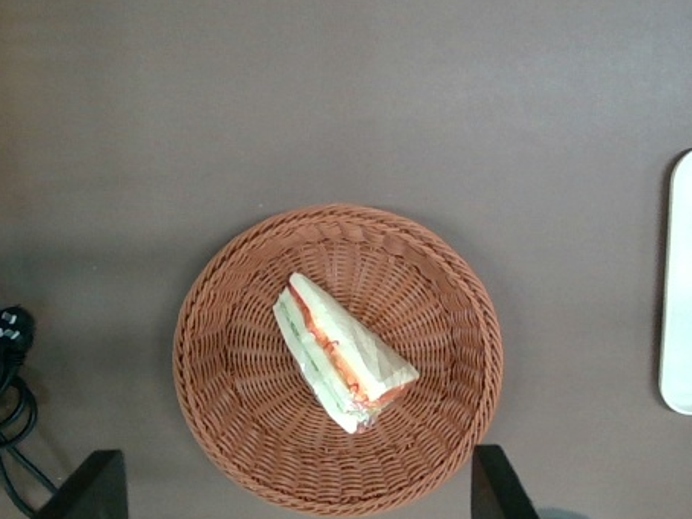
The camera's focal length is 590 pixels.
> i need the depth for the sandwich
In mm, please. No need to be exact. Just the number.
474
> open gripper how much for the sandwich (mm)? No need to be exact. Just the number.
65
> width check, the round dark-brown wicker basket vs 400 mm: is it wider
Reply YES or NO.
NO.
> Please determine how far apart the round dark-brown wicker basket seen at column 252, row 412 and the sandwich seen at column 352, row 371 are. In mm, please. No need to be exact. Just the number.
157
